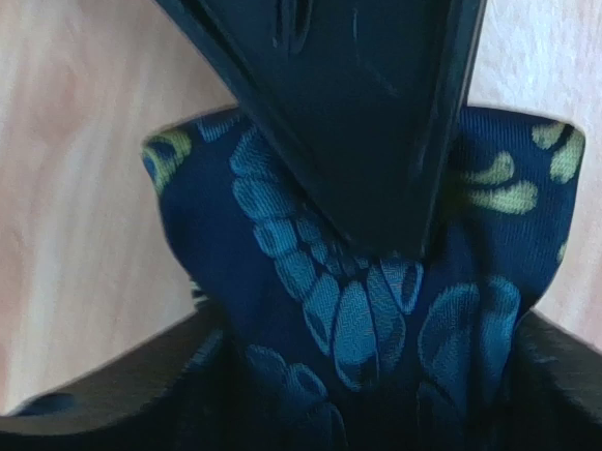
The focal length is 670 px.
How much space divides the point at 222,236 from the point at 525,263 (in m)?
0.051

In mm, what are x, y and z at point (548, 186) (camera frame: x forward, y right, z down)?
(112, 43, -7)

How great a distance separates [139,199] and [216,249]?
0.190 feet

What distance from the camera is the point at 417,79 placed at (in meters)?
0.094

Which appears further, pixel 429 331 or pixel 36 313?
pixel 36 313

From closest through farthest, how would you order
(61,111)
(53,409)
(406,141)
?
(53,409), (406,141), (61,111)

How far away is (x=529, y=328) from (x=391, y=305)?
2.2cm

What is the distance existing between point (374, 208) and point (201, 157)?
0.031 meters

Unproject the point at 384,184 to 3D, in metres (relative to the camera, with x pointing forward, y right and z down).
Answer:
(0.102, 0.013, -0.006)

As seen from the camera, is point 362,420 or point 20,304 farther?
point 20,304

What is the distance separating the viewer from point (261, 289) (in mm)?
111

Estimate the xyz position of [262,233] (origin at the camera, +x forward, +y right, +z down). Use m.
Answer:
(0.112, -0.006, 0.001)

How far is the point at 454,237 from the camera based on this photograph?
109 millimetres

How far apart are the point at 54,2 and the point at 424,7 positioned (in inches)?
4.21

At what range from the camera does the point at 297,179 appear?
0.344ft

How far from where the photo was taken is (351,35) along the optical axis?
92 millimetres

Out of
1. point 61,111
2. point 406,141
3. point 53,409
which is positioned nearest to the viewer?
point 53,409

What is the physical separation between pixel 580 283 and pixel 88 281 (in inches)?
4.65

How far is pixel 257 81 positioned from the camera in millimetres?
98

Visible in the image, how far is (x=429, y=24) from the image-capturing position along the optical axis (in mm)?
89

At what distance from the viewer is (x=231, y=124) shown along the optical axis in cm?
11.5

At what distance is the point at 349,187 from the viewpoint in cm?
10.3

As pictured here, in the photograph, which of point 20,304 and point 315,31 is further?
point 20,304
